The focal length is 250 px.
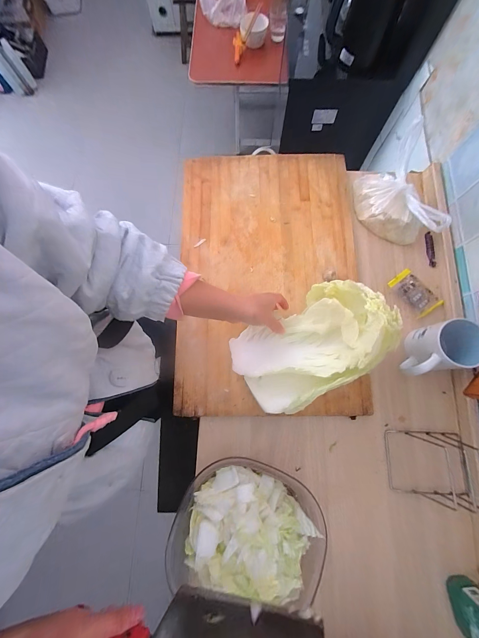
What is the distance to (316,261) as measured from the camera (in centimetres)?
51.8

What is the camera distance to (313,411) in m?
0.459

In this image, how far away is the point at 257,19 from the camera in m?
0.976

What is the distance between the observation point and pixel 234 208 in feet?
1.808

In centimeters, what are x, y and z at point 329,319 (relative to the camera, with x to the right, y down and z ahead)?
(15.7, 0.0, 44.4)

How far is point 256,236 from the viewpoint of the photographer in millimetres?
539

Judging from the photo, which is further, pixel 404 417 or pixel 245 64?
pixel 245 64

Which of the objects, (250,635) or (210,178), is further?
(210,178)

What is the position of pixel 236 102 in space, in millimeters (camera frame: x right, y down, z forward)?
(-16, -1320, 1545)

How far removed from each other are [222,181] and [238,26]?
1.022 metres

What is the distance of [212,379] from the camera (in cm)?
47.4

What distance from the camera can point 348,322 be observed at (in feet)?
1.396

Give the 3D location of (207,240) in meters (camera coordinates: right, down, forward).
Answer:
(-0.069, -0.166, 0.535)

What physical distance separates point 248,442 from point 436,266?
0.525m

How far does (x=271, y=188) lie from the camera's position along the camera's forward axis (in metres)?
0.559

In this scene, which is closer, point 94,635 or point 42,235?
point 42,235

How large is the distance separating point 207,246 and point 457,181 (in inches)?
20.67

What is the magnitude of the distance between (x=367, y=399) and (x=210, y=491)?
1.014 feet

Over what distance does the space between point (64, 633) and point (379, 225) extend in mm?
737

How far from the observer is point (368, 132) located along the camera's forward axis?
80.3cm

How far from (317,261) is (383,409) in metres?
0.309

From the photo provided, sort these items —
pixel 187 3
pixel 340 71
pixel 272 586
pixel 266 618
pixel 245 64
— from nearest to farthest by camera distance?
pixel 266 618 → pixel 272 586 → pixel 340 71 → pixel 245 64 → pixel 187 3

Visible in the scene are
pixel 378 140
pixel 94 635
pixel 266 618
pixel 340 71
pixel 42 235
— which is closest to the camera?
pixel 42 235
